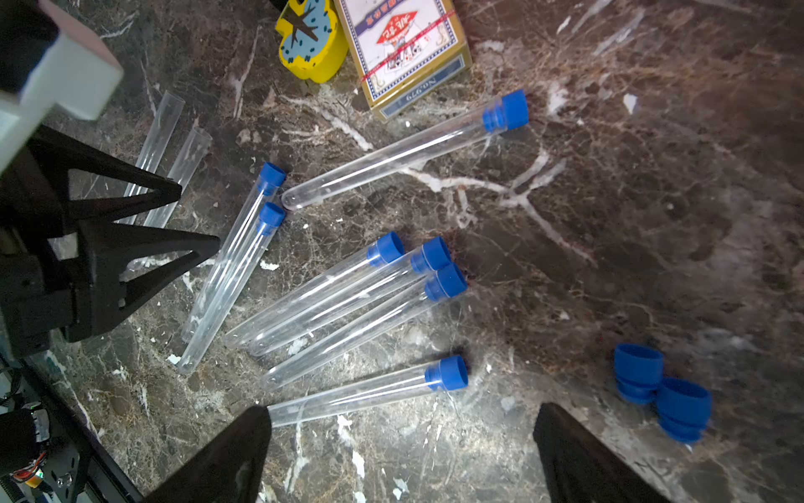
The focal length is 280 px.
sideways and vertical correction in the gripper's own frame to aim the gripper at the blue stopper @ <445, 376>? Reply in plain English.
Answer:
To line the gripper up with the blue stopper @ <445, 376> in its own frame, it should move 23 millimetres to the right and 27 millimetres down.
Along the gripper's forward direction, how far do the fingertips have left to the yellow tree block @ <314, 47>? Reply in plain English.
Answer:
Only counting the approach direction, the yellow tree block @ <314, 47> is forward of the fingertip plane by 160 millimetres.
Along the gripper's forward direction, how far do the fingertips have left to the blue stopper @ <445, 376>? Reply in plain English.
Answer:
Only counting the approach direction, the blue stopper @ <445, 376> is forward of the fingertip plane by 42 millimetres.
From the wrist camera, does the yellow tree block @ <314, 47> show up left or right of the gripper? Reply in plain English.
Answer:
To reach the yellow tree block @ <314, 47>, the hand has to go left.
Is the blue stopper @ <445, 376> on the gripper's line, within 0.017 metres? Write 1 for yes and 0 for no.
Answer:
0
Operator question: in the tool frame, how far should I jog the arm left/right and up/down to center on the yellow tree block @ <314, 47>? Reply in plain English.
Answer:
In the tool frame, pointing the fingers straight at the yellow tree block @ <314, 47> calls for a shift of 57 millimetres to the left and 121 millimetres up.
